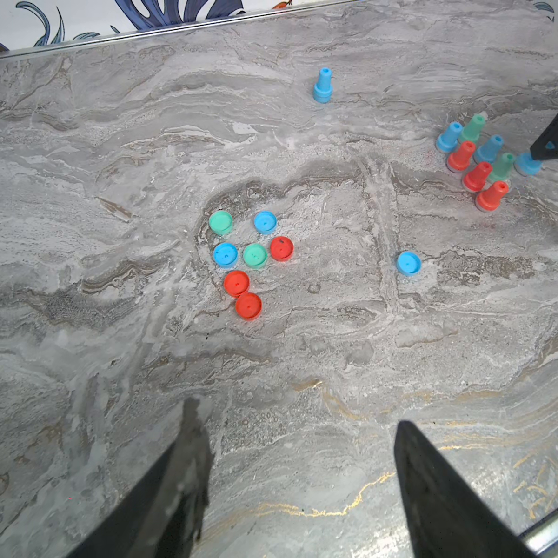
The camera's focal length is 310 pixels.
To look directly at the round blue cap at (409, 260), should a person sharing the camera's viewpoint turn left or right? Right.
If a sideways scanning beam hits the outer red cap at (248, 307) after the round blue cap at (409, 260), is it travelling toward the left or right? Left.
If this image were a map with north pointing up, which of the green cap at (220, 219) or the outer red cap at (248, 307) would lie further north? The green cap.
